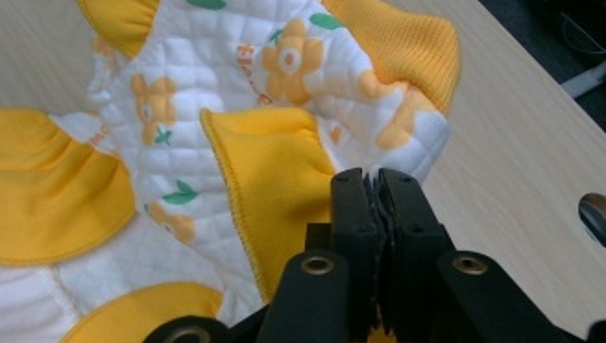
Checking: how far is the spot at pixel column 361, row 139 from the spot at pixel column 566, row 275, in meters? 0.255 meters.
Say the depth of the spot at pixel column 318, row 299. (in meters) 0.061 meters.
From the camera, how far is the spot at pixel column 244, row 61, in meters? 0.145 meters.
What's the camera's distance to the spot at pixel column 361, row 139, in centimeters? 10.6 centimeters.
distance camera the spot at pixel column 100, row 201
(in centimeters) 22.9 centimeters.
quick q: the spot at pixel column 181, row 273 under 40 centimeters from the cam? Yes.
